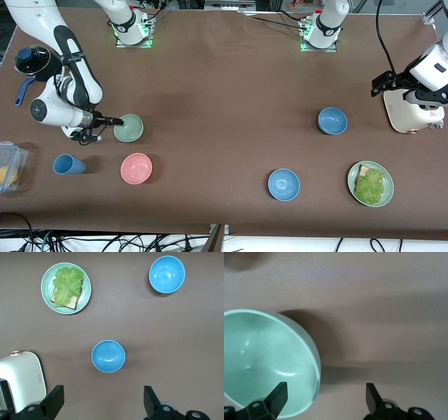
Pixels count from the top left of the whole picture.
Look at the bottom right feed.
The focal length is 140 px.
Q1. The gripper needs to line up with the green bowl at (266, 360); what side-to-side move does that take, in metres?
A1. left 0.095

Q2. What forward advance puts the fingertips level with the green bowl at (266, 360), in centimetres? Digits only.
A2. 4.2

